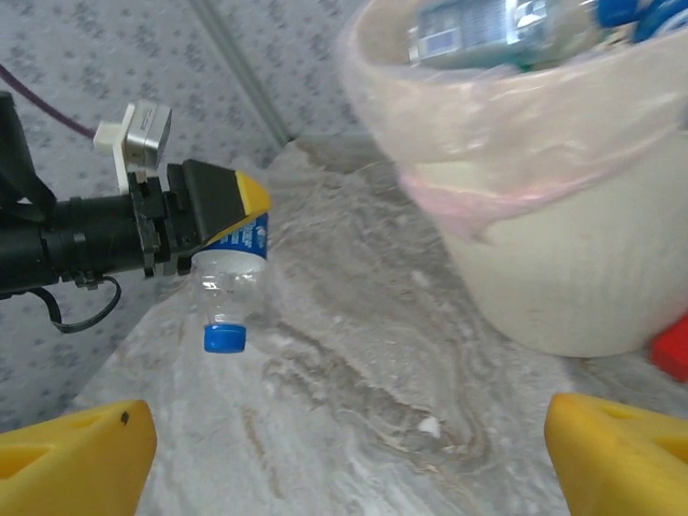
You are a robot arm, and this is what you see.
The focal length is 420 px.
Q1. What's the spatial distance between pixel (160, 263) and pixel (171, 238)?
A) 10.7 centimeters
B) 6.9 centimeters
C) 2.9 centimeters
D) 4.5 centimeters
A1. C) 2.9 centimeters

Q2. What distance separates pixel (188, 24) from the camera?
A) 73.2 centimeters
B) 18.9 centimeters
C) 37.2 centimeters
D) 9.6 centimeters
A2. A) 73.2 centimeters

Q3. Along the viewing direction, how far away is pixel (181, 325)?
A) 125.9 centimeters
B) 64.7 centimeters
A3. B) 64.7 centimeters

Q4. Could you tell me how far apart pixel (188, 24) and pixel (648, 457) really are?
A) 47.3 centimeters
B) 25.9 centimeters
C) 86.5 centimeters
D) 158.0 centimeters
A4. C) 86.5 centimeters

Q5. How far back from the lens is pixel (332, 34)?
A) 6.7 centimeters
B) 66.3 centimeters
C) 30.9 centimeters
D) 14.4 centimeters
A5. B) 66.3 centimeters

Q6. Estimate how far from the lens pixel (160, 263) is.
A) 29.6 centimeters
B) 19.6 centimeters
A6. A) 29.6 centimeters

